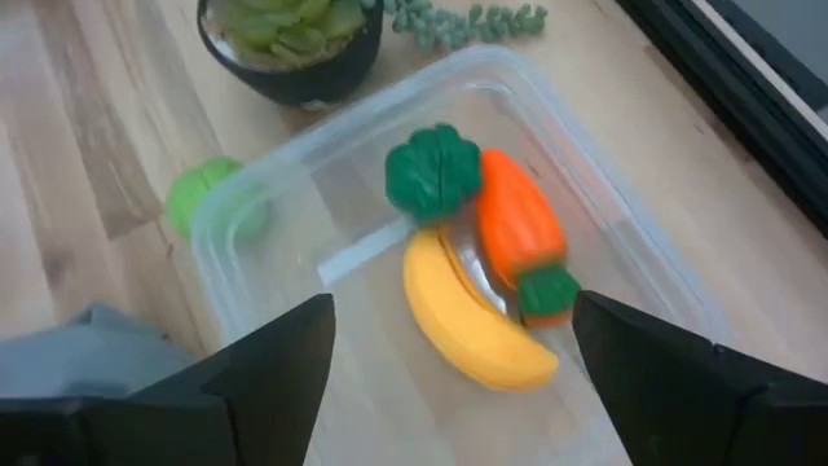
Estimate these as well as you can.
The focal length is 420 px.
Is a small leftward camera yaw a good way to centre the tupperware?
1. no
2. yes
Answer:
1
To start with the leftmost of the two items in the image, which should the arm pick up, the tupperware or the banana?
1. the tupperware
2. the banana
Answer:
2
In a top-to-bottom list of what's in the photo, would the banana be placed ahead of the carrot?
1. no
2. yes
Answer:
1
Which of the carrot or the banana survives longer if the picture is cropped downward from its top?
1. the banana
2. the carrot
Answer:
1
